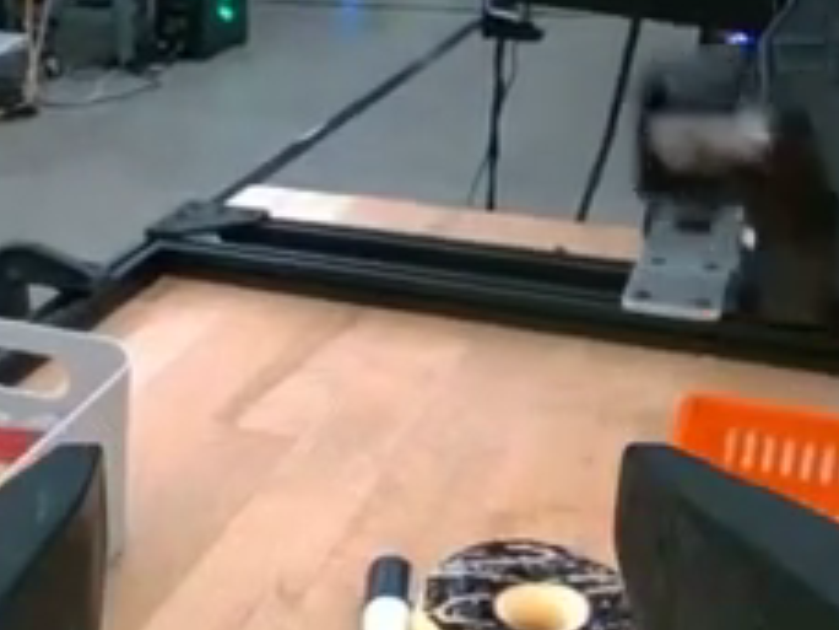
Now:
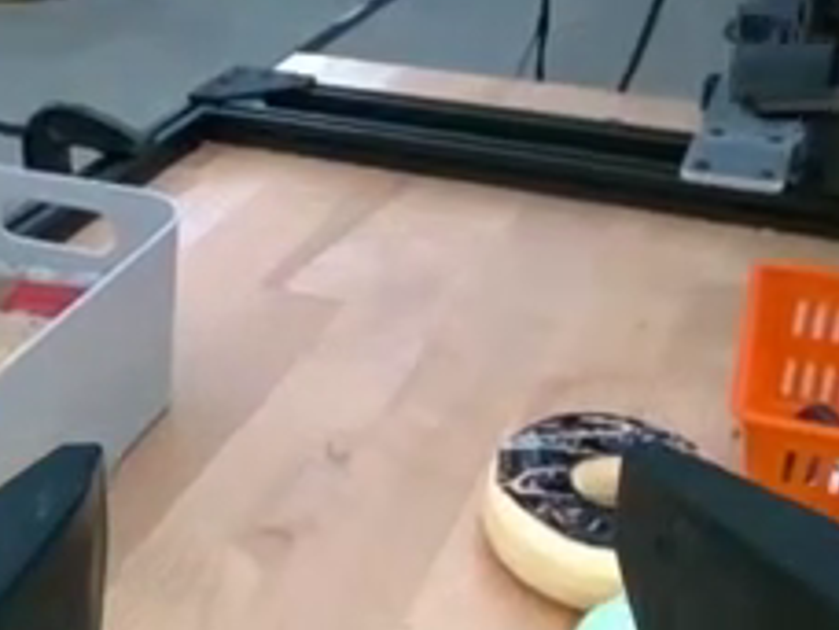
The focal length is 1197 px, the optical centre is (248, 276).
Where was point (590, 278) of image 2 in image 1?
[536, 408]
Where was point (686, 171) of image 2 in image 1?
[627, 300]
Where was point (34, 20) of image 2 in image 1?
out of view
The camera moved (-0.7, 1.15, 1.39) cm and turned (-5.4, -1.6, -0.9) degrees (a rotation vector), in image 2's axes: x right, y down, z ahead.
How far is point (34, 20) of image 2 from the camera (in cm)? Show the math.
Match in image 1: out of view, so can't triangulate
Depth by eye ≈ 389.5 cm
